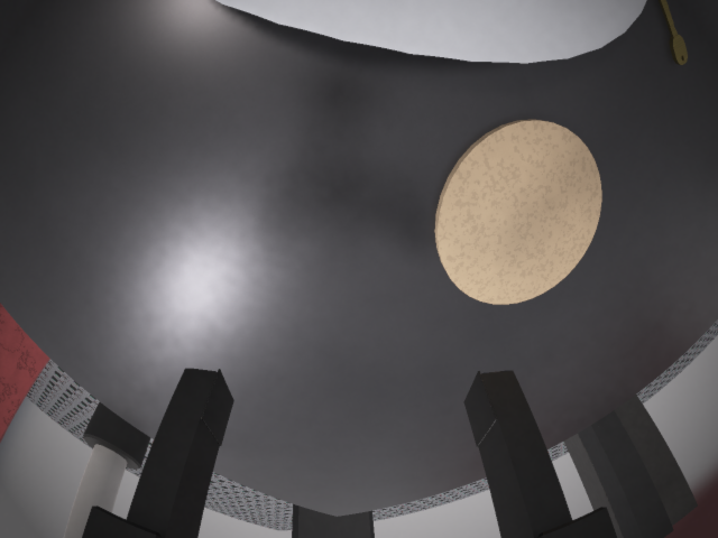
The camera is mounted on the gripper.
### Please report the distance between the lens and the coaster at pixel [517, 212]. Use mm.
131mm

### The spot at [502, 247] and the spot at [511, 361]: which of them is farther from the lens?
The spot at [511, 361]

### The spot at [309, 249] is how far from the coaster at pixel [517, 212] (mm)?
101mm

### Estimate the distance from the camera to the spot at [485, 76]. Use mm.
101mm

